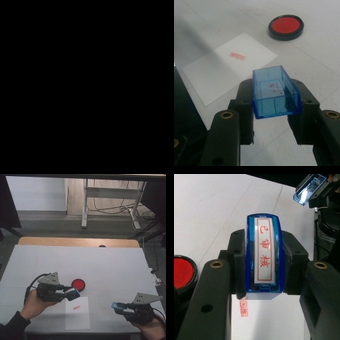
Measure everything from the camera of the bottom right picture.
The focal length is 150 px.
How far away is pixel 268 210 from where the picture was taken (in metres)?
0.382

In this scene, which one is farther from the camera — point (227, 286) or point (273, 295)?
point (273, 295)

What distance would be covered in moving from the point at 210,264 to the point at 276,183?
461mm

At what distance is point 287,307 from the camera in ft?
0.777

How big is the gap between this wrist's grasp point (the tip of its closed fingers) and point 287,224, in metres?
0.273

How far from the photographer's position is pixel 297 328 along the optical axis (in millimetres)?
221

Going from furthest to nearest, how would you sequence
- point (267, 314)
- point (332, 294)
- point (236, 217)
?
point (236, 217)
point (267, 314)
point (332, 294)

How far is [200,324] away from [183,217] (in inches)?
12.57

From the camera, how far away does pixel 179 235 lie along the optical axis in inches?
11.09

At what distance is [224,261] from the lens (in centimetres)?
8.2

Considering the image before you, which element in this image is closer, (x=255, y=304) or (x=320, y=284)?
(x=320, y=284)

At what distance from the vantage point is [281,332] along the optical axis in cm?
21.3

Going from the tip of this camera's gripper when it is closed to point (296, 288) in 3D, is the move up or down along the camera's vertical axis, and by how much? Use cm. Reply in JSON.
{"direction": "down", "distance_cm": 2.4}

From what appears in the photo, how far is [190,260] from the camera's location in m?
0.240

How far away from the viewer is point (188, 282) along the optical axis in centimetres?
21.7

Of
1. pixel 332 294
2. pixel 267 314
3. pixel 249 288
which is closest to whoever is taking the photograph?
pixel 332 294

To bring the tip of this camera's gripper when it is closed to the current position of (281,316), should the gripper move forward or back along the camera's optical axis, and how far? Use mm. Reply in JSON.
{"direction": "forward", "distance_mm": 119}

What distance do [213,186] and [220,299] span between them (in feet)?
1.366

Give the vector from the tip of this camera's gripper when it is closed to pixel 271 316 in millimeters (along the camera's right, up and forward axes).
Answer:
(22, -93, 116)

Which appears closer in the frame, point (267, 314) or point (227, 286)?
point (227, 286)

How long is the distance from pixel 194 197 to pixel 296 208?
0.872ft

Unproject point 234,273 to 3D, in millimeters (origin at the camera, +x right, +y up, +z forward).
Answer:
(-13, -10, 89)

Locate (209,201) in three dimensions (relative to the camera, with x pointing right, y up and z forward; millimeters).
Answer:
(-116, 136, 361)

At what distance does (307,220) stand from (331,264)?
182mm

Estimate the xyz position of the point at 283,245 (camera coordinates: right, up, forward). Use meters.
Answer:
(0.018, 0.008, 0.102)

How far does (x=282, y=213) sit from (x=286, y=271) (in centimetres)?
31.8

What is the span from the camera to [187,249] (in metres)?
0.267
